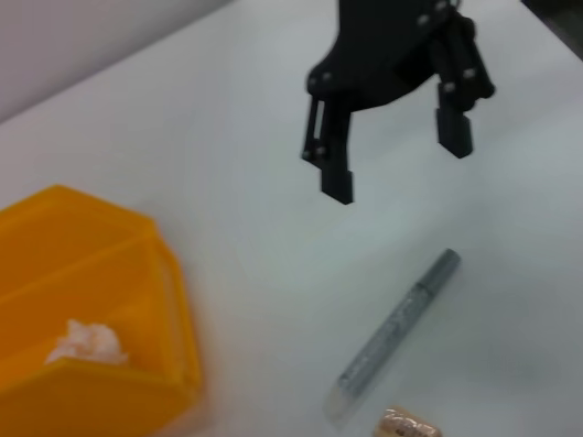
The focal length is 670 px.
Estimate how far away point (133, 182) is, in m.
0.607
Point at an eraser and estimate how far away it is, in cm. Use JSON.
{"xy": [406, 434], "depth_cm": 37.8}
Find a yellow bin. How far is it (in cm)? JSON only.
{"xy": [61, 363], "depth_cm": 34.8}
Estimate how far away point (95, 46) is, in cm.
72.1
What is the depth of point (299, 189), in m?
0.529
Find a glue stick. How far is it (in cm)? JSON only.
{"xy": [392, 329], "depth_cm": 41.6}
